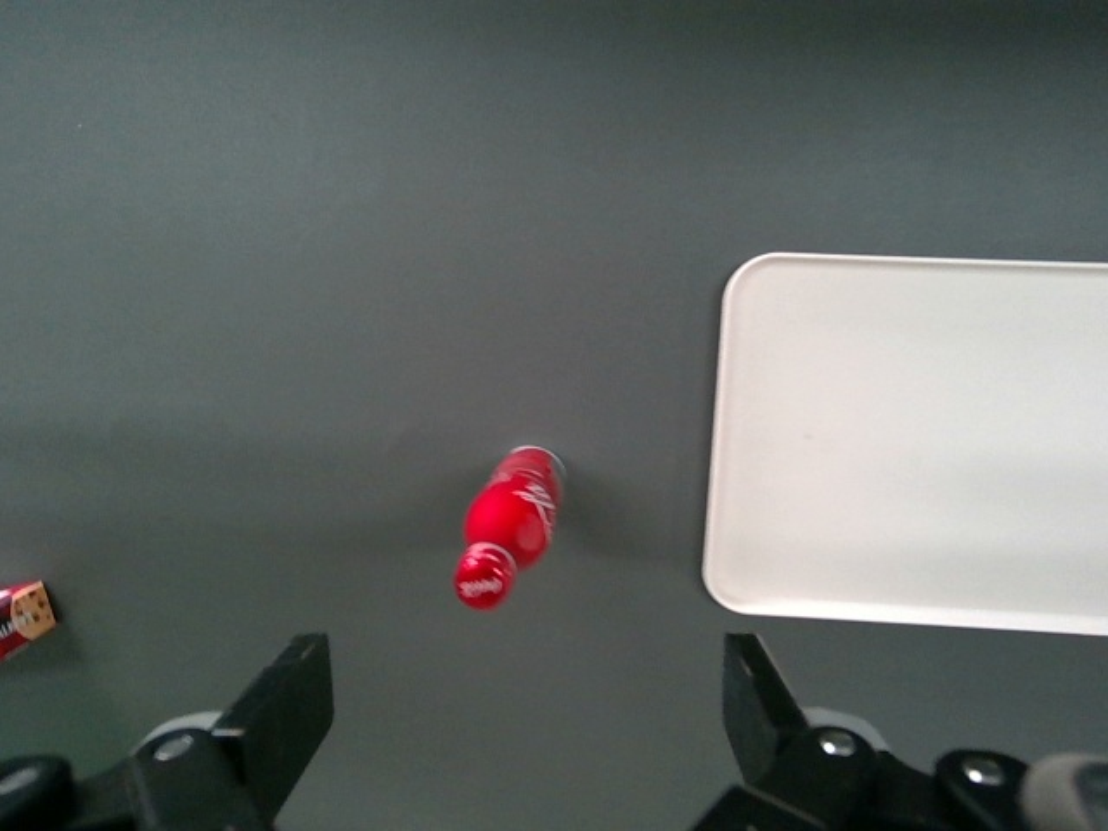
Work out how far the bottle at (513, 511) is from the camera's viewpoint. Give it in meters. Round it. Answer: around 0.35 meters
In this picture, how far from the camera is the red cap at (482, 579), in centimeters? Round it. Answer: around 31 centimeters
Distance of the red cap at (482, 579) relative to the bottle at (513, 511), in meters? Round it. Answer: around 0.05 meters
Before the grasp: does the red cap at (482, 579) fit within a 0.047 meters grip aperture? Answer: yep
